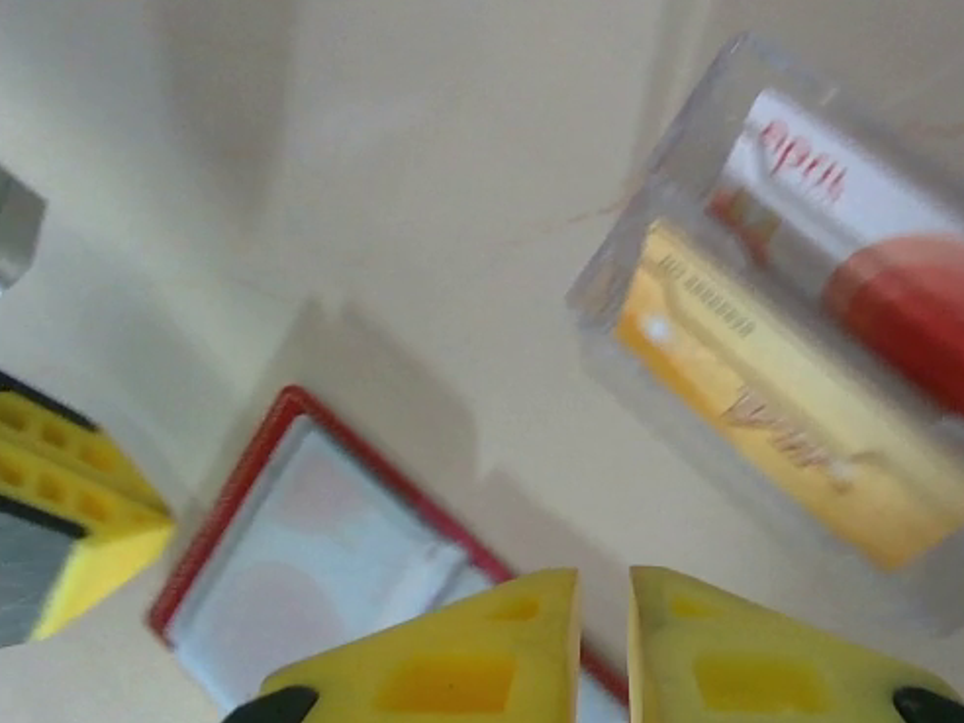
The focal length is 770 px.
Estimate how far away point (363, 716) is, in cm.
6.0
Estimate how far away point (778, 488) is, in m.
0.196
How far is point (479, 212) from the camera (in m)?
0.230
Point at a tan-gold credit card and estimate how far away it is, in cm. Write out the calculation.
Location: (769, 388)
Endpoints: (634, 276), (945, 536)
Size in pixels = sqrt((945 - 634)^2 + (536 - 276)^2) = 405 px
Actual size ≈ 8.5 cm
Depth = focal length * actual size / size in pixels = 770 * 8.5 / 405 = 16.2 cm
